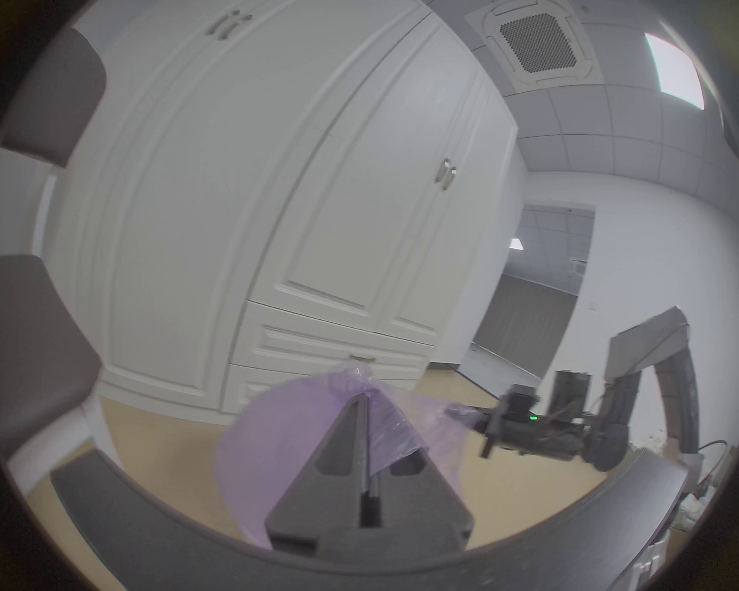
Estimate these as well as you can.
Question: Which object has the greater depth, pixel (512,206) or pixel (425,352)?
Answer: Pixel (512,206), I'd say.

Question: Am I right that pixel (368,275) is closer to the camera than pixel (298,223), or not? (Y/N)
Answer: N

Question: Who's closer to the camera, pixel (371,331) or pixel (504,356)?
Answer: Pixel (371,331) is nearer.

Question: So is pixel (453,357) further from the camera than 310 centimeters, would you say? (Y/N)
Answer: N

